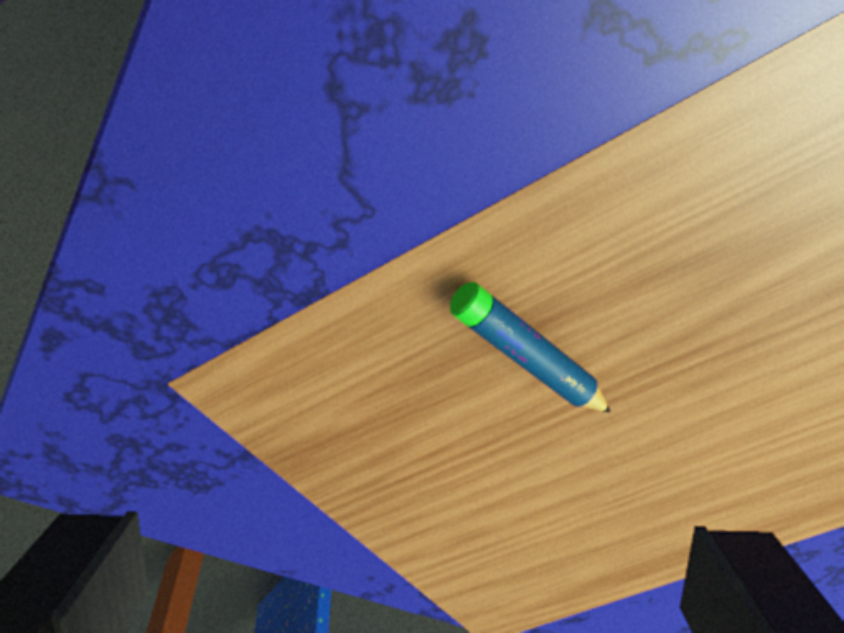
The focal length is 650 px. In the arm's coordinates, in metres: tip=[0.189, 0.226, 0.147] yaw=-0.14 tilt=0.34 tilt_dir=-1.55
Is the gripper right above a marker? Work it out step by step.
Marker: pixel (526, 346)
Going straight down, the gripper lands at: (401, 193)
Gap right in the image ≈ 0.046 m
Gap up in the image ≈ -0.056 m
Image right, in the arm's axes = (cos(yaw), sin(yaw)) = (cos(-0.14), sin(-0.14)) = (0.990, -0.140)
Image up, in the arm's axes = (-sin(yaw), cos(yaw)) = (0.140, 0.990)
Move = gap right * image right + gap up * image up = 0.046 * (0.990, -0.140) + (-0.056) * (0.140, 0.990) = (0.038, -0.062) m
Target = tip + move = (0.189, 0.226) + (0.038, -0.062) = (0.227, 0.164) m
Distance to move = sqrt(0.038^2 + (-0.062)^2) = 0.073 m
Lined up (within 0.02 m)? 0.073 >= 0.02, so no
